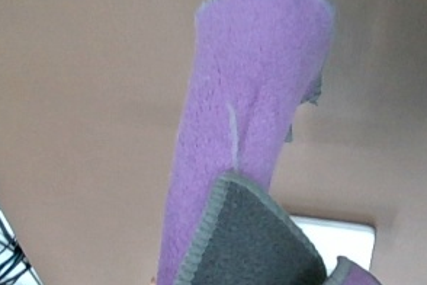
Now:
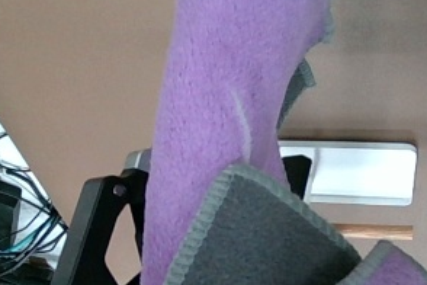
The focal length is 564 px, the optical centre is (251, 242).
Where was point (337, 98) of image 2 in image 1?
[305, 178]
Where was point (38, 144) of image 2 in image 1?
[11, 188]
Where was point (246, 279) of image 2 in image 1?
moved
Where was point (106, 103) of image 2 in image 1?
[84, 159]
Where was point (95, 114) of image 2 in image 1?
[71, 167]
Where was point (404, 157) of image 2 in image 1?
[363, 237]
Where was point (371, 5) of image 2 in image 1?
[342, 103]
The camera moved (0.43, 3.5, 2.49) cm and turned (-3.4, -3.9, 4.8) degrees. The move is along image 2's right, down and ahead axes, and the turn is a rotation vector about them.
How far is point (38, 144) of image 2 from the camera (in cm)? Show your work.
Same point in image 1: (11, 188)
Lens distortion: small
With the camera's turn undone = (11, 188) rotated by (3.4, 3.9, -4.8) degrees = (49, 174)
Disparity in y = 174 − 144 = 30 px
Pixels from centre = 174 − 242 = -68 px
Depth = (focal length × move down − pixels from centre × move ahead) / disparity = (564 × 3.5 − (-68) × 2.49) / 30 = (1974 − (-169.32)) / 30 = 2143.32 / 30 = 71.4 cm
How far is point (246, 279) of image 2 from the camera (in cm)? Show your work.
Same point in image 1: it moved, so can't triangulate
Depth ≈ 17.7 cm
